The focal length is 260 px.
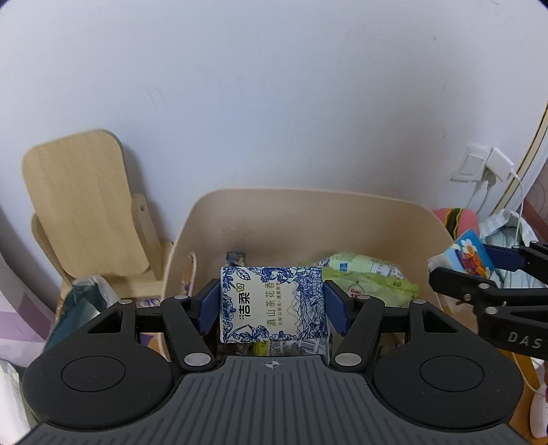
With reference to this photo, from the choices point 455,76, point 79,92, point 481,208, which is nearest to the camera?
point 79,92

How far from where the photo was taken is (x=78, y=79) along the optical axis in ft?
0.538

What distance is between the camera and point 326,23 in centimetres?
19.4

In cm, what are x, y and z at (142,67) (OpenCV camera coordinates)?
(-12.3, -14.8, 18.5)

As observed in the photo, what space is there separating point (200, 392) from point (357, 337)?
49mm

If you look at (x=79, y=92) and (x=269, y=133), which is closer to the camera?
(x=79, y=92)

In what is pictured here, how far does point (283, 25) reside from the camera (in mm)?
191

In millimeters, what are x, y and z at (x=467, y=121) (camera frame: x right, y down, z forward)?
(338, -180, 325)

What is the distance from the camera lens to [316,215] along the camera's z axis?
301 millimetres

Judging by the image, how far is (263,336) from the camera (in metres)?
0.125

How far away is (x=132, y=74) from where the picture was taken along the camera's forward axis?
18.6cm

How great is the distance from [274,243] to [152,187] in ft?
0.547

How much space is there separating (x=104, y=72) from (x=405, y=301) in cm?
35.7

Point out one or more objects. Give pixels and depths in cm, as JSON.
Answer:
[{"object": "beige bin", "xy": [308, 219], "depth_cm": 30.4}, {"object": "blue-and-white tissue pack", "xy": [272, 303], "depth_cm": 13.2}, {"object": "wooden stand", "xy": [85, 205], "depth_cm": 21.8}]

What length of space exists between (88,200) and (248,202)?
178 millimetres

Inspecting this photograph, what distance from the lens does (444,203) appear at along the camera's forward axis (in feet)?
1.557

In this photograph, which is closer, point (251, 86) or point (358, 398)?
point (358, 398)

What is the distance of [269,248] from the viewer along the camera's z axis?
33.0 cm
